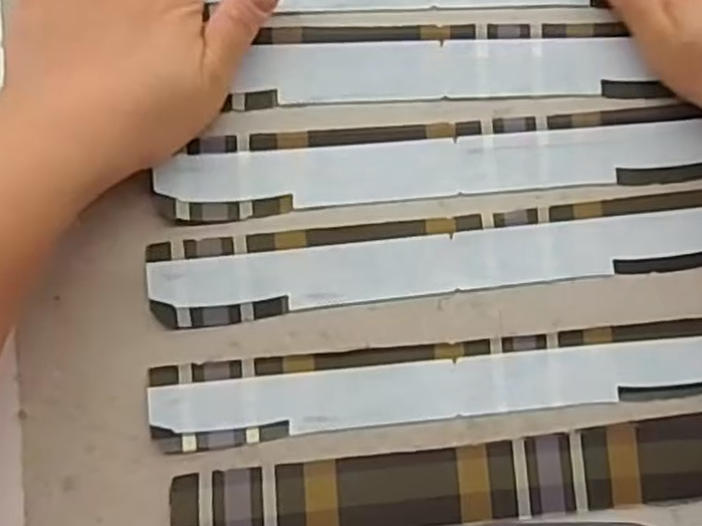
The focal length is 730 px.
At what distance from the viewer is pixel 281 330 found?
1.073 ft

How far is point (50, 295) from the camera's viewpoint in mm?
324

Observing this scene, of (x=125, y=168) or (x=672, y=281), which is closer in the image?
(x=125, y=168)

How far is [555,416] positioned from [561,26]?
0.597 ft

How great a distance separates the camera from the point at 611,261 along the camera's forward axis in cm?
32.8

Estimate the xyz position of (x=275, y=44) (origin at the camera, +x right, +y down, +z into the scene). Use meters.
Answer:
(-0.033, -0.097, 0.327)

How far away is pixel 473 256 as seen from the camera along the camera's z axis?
0.328 m

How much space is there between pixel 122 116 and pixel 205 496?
0.159m

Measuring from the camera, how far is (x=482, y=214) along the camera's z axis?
0.328 meters

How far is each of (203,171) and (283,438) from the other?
121 mm

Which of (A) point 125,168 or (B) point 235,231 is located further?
(B) point 235,231

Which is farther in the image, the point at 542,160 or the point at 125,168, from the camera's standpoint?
the point at 542,160

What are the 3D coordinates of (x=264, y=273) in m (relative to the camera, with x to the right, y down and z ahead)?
(-0.037, 0.005, 0.324)

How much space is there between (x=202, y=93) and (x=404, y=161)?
0.090 m

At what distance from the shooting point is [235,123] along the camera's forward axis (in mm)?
327

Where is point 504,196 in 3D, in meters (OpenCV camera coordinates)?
(0.071, -0.031, 0.329)

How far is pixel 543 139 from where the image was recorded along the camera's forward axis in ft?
1.083

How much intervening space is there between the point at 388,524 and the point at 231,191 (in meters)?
0.161

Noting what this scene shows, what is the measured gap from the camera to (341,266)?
1.074ft

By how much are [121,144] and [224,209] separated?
0.055 metres

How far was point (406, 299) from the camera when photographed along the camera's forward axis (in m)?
0.328
